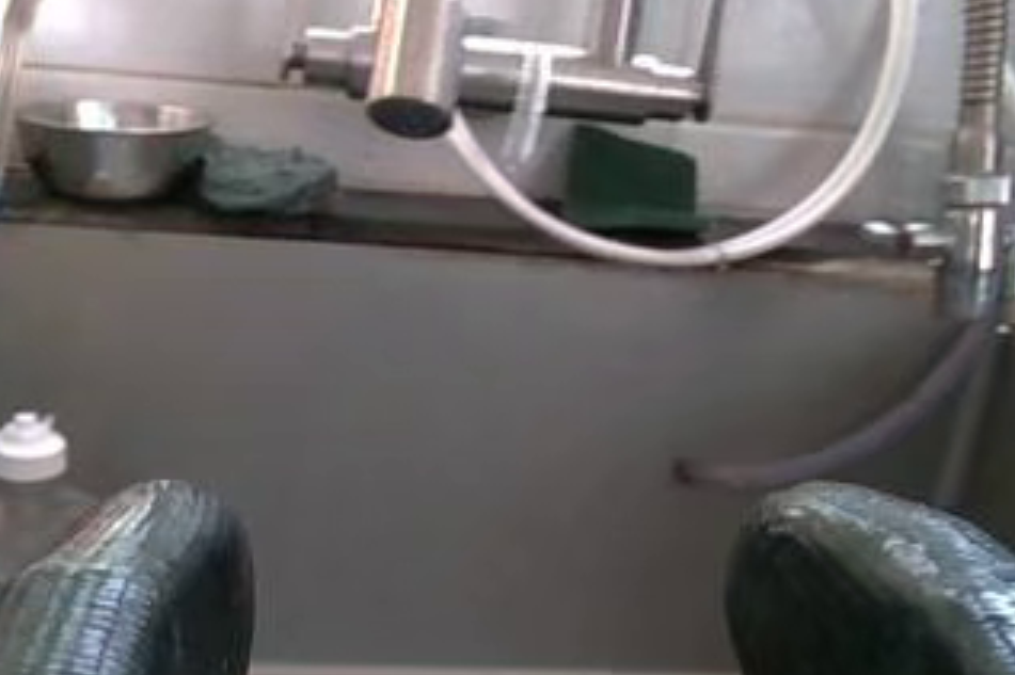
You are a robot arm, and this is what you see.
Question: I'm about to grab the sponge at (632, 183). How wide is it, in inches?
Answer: 2.4 in

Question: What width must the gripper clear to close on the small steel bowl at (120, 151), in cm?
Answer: 7.6 cm

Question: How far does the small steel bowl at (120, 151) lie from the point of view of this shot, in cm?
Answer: 53.1 cm

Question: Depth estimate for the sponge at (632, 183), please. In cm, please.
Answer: 59.0 cm

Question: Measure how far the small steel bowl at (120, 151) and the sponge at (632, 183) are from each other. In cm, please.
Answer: 23.0 cm

